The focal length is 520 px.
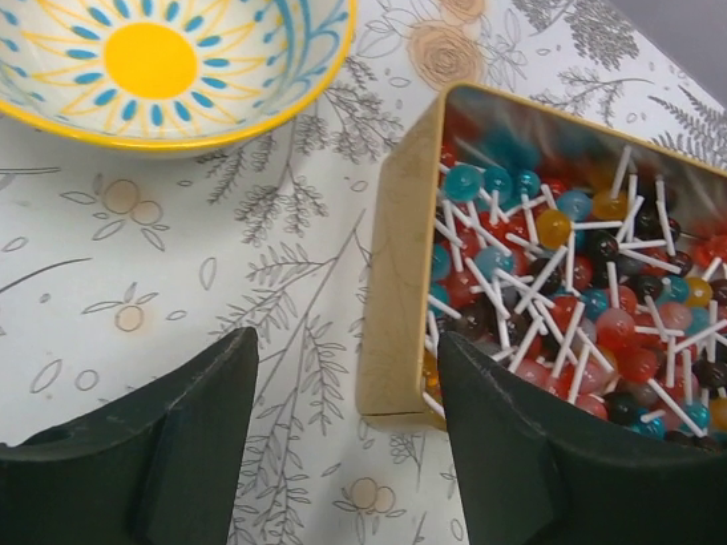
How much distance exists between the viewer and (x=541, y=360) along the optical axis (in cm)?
19.5

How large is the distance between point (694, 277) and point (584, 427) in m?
0.198

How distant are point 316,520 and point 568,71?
243 mm

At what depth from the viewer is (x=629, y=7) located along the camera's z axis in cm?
33.4

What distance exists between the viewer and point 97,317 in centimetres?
16.2

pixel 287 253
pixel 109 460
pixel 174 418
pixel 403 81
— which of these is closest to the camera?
pixel 109 460

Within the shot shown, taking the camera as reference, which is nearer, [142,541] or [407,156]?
[142,541]

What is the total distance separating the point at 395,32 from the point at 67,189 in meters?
0.154

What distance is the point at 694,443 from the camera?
20.9cm

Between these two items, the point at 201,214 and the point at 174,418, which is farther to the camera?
the point at 201,214

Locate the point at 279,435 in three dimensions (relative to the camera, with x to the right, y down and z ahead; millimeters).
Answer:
(-28, 54, 172)

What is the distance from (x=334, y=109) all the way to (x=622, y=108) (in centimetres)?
16.2

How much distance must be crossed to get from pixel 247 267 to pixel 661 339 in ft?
0.554

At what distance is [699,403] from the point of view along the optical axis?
0.216 metres

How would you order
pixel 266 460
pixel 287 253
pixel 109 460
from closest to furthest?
pixel 109 460 < pixel 266 460 < pixel 287 253

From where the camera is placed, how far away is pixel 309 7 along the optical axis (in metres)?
0.173

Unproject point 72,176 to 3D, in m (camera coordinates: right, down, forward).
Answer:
(-0.098, -0.032, 0.171)

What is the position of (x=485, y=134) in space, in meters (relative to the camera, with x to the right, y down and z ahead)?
(0.047, -0.053, 0.202)

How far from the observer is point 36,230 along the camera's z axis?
16.3 cm

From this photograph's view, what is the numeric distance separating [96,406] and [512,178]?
6.90 inches

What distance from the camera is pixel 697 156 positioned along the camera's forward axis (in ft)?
0.944

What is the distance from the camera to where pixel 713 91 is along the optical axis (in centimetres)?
34.1

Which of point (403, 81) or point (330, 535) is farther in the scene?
point (403, 81)
